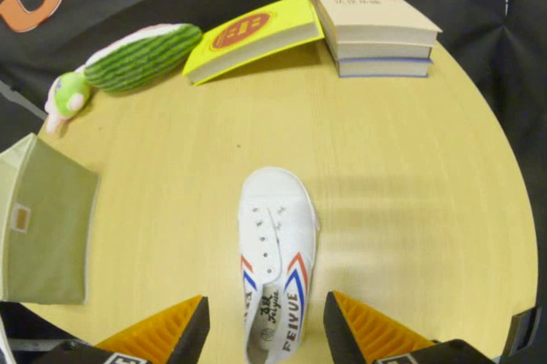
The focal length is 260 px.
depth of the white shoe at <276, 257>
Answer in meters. about 0.247 meters
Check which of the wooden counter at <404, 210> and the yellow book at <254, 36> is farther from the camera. the yellow book
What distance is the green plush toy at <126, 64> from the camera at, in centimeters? about 38.6 centimeters
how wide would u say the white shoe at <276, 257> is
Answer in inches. about 2.9 inches
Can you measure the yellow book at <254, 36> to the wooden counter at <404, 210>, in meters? about 0.371 meters
